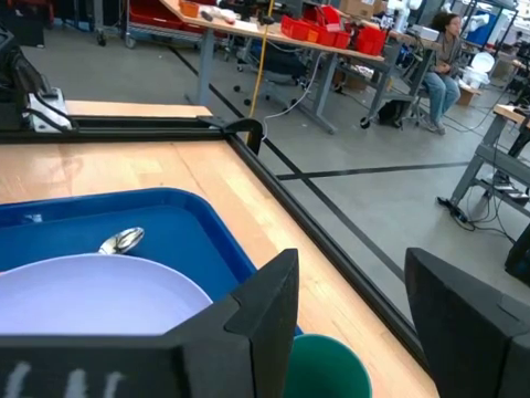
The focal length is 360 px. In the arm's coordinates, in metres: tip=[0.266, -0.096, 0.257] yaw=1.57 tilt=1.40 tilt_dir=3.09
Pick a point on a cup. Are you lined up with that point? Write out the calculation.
Cup: pixel (328, 374)
Going straight down, the gripper lands: below the picture
Error right in the picture: about 0.052 m
Error up in the picture: about 0.096 m
Picture right, in the arm's axes = (cos(yaw), sin(yaw)) = (cos(1.57), sin(1.57)) = (0.001, 1.000)
Picture up, in the arm's axes = (-sin(yaw), cos(yaw)) = (-1.000, 0.001)
Move = error right * picture right + error up * picture up = 0.052 * (0.001, 1.000) + 0.096 * (-1.000, 0.001) = (-0.096, 0.052) m
Target = tip + move = (0.266, -0.096) + (-0.096, 0.052) = (0.170, -0.044) m
Length of the move = sqrt((-0.096)^2 + 0.052^2) = 0.109 m
Lined up (within 0.02 m)? 0.109 >= 0.02, so no
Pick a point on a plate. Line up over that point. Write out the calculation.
Plate: pixel (95, 294)
Going straight down, the gripper lands: below the picture
Error right in the picture: about -0.177 m
Error up in the picture: about 0.176 m
Picture right, in the arm's axes = (cos(yaw), sin(yaw)) = (cos(1.57), sin(1.57)) = (0.001, 1.000)
Picture up, in the arm's axes = (-sin(yaw), cos(yaw)) = (-1.000, 0.001)
Move = error right * picture right + error up * picture up = -0.177 * (0.001, 1.000) + 0.176 * (-1.000, 0.001) = (-0.176, -0.177) m
Target = tip + move = (0.266, -0.096) + (-0.176, -0.177) = (0.090, -0.273) m
Length of the move = sqrt((-0.176)^2 + (-0.177)^2) = 0.250 m
Lined up before moving (within 0.02 m)? 0.250 >= 0.02, so no
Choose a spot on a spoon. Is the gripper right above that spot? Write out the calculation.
Spoon: pixel (124, 241)
Going straight down, the gripper lands: below the picture
Error right in the picture: about -0.184 m
Error up in the picture: about 0.257 m
Picture right, in the arm's axes = (cos(yaw), sin(yaw)) = (cos(1.57), sin(1.57)) = (0.001, 1.000)
Picture up, in the arm's axes = (-sin(yaw), cos(yaw)) = (-1.000, 0.001)
Move = error right * picture right + error up * picture up = -0.184 * (0.001, 1.000) + 0.257 * (-1.000, 0.001) = (-0.257, -0.184) m
Target = tip + move = (0.266, -0.096) + (-0.257, -0.184) = (0.009, -0.280) m
Length of the move = sqrt((-0.257)^2 + (-0.184)^2) = 0.316 m
Lined up (within 0.02 m)? 0.316 >= 0.02, so no
